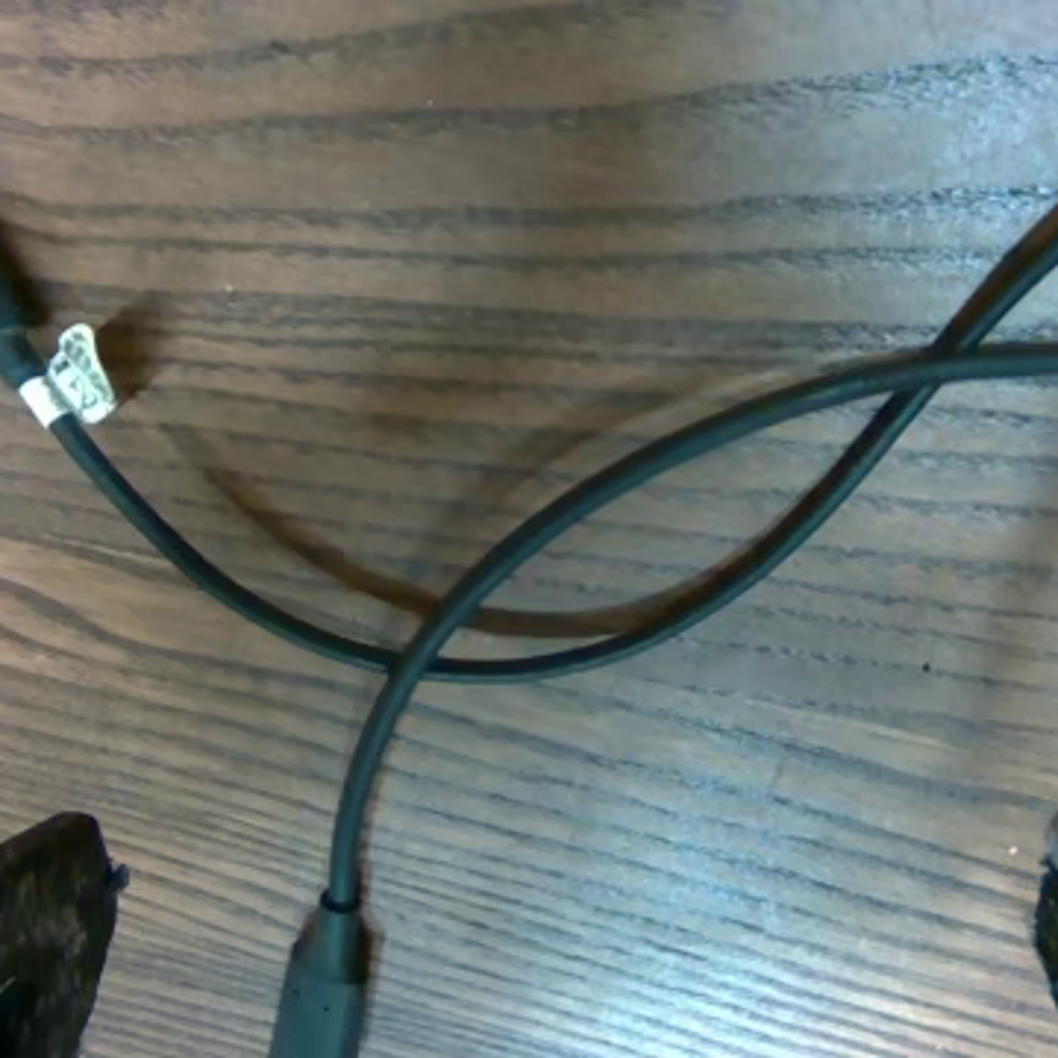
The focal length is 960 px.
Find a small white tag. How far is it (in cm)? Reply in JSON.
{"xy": [80, 377], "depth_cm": 12.5}
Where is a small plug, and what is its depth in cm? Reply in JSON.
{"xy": [327, 968], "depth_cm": 15.7}
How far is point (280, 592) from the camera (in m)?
0.144
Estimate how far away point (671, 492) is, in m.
0.133
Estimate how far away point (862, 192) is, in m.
0.118
